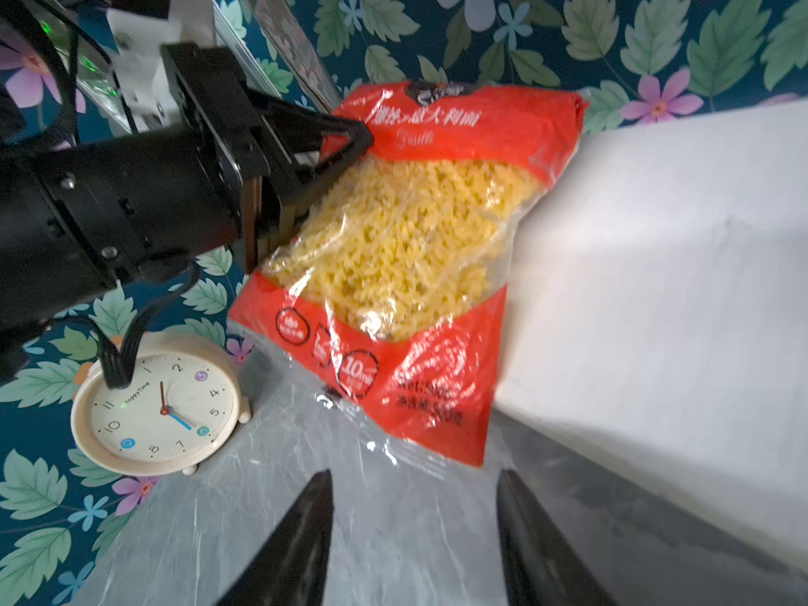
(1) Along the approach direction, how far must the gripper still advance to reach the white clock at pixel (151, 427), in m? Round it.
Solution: 0.17 m.
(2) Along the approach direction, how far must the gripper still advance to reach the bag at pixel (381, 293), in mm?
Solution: 94 mm more.
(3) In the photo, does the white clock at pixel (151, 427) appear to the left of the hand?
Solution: yes
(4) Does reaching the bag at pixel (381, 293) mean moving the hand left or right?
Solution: Left.
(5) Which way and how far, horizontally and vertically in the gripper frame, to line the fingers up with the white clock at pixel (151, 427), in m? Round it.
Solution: It's 0.24 m to the left and 0.16 m down in the gripper's frame.
